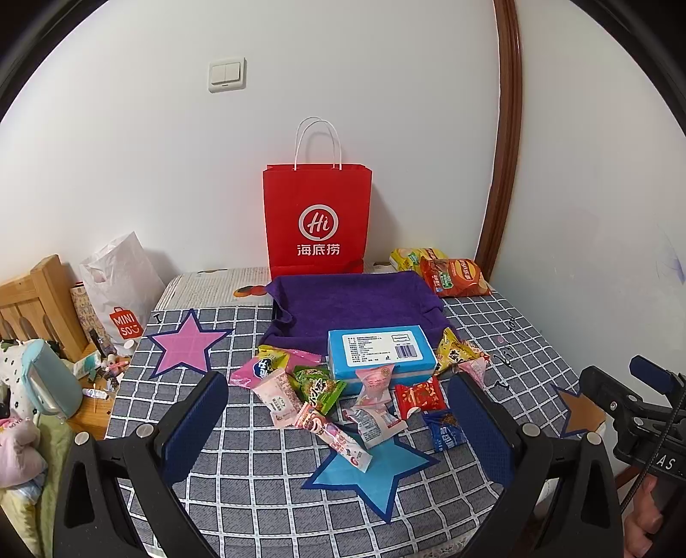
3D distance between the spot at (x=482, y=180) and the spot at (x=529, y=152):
195 millimeters
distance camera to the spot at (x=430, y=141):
592 millimeters
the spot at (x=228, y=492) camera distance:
229 millimeters
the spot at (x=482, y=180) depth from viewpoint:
683 millimeters
